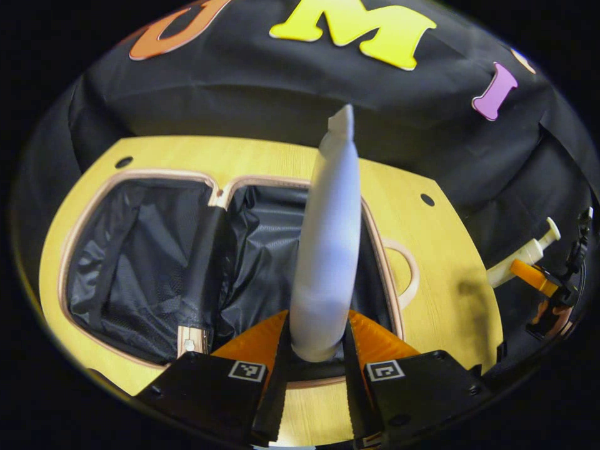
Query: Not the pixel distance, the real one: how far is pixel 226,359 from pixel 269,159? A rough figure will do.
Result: 45 centimetres
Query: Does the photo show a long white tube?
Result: yes
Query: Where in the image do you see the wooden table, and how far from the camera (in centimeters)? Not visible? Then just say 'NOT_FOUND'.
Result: 459,300, 29 centimetres
